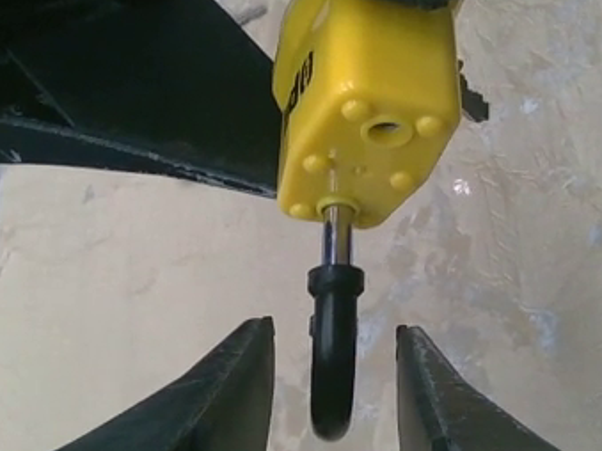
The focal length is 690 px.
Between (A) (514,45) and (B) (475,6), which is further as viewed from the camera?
(B) (475,6)

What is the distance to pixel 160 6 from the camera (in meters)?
0.171

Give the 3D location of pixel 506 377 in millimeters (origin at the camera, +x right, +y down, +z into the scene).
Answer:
(94, 69, 306)

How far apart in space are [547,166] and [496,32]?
0.278 feet

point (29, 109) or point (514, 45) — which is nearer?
point (29, 109)

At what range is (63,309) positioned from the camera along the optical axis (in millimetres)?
601

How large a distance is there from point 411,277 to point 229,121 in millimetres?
224

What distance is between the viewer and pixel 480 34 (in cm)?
36.3

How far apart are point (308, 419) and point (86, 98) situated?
27.5 centimetres

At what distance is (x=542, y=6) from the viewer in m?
0.341

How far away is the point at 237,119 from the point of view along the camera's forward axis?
15.3 centimetres

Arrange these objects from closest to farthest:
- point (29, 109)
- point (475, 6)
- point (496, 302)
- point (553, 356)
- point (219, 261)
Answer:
point (29, 109), point (553, 356), point (496, 302), point (475, 6), point (219, 261)

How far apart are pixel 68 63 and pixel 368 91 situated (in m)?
0.077

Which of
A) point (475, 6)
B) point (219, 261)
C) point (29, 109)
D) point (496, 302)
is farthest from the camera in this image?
point (219, 261)

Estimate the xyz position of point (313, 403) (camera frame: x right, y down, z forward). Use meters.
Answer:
(0.002, 0.032, 0.125)

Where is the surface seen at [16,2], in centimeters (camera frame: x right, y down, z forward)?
(-6.2, -4.9, 15.8)

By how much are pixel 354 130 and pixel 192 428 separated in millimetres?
53

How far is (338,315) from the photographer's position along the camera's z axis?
122 mm

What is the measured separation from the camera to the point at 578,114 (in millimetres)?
312

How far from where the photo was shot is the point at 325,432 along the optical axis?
0.410ft

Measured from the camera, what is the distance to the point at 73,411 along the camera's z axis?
551 mm

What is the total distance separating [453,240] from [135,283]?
278 mm

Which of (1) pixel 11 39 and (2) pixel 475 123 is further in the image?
(2) pixel 475 123
